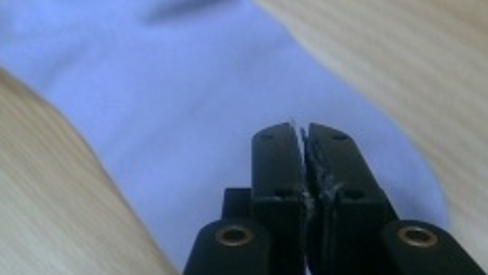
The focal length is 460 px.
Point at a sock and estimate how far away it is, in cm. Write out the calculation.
Position in the image: (127, 28)
Edge pixels: (124, 195), (295, 44)
Apparent span = √((295 - 124)² + (195 - 44)²) = 228 px
Actual span ≈ 8.2 cm
Depth = focal length · actual span / apparent span = 460 · 8.2 / 228 = 16.5 cm
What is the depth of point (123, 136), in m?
0.161
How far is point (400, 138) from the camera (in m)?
0.155
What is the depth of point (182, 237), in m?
0.145
